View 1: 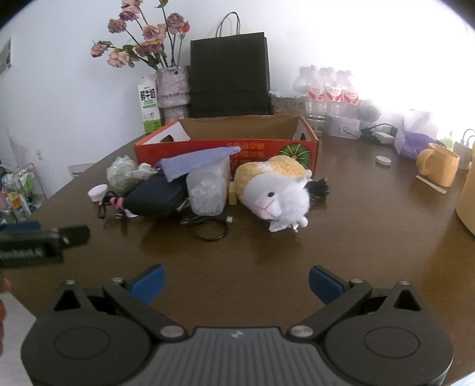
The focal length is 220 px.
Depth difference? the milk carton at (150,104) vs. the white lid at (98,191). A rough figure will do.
14 inches.
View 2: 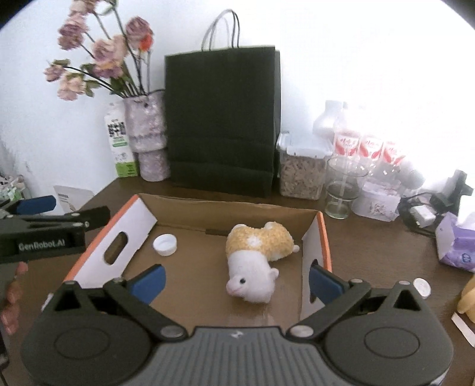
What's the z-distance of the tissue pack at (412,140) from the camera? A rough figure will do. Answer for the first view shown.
18 inches.
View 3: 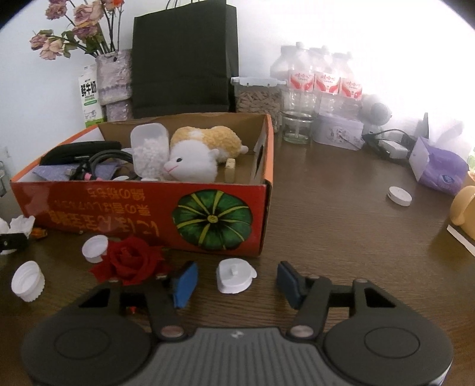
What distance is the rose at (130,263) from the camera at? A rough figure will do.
5 inches.
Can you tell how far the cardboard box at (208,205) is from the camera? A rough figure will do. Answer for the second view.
15 inches.
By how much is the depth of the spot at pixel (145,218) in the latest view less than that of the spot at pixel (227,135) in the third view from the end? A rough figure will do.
16 inches.
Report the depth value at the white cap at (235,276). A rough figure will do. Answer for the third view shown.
6 inches.
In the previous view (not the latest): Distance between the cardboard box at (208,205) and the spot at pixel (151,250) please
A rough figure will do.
5 inches.
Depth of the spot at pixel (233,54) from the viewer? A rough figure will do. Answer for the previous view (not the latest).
14 inches.
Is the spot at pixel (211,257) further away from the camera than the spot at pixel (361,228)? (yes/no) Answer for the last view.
No.
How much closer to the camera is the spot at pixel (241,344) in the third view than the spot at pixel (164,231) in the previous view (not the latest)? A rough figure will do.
14 inches.
